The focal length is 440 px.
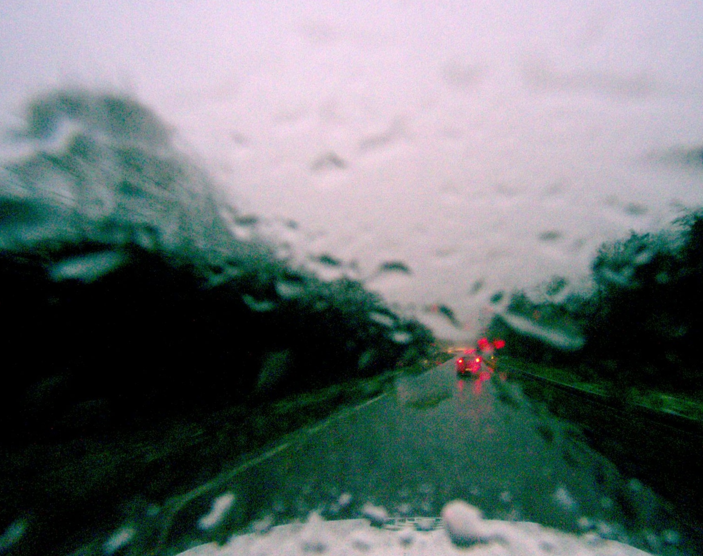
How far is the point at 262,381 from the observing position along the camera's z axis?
75.7ft

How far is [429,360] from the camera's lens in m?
44.2

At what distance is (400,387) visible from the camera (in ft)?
69.1

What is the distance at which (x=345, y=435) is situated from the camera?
8.50 m

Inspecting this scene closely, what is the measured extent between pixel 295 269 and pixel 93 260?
1666cm

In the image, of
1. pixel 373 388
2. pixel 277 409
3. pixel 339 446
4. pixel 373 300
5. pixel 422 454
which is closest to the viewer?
pixel 422 454

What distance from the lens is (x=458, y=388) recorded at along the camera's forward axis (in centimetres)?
2819

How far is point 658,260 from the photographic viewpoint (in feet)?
79.6

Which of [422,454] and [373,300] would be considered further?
[373,300]

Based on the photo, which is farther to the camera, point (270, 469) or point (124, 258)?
point (124, 258)

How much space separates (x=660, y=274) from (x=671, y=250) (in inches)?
161

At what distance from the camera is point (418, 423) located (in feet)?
32.4

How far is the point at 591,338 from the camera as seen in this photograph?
44009 millimetres

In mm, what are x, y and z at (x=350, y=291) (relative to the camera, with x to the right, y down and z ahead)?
(35, 1133, 36664)

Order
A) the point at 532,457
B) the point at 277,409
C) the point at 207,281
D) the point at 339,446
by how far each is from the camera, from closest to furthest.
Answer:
the point at 532,457
the point at 339,446
the point at 277,409
the point at 207,281

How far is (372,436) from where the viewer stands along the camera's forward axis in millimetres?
8332

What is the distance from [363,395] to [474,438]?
1071cm

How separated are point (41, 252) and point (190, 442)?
30.5 feet

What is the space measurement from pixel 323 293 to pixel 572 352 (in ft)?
93.7

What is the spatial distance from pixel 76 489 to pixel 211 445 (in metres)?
2.50

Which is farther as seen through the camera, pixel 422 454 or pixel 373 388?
pixel 373 388

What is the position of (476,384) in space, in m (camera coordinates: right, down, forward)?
(8.31, 6.85, 28.08)

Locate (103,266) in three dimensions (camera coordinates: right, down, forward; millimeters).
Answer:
(-8040, -281, 15827)
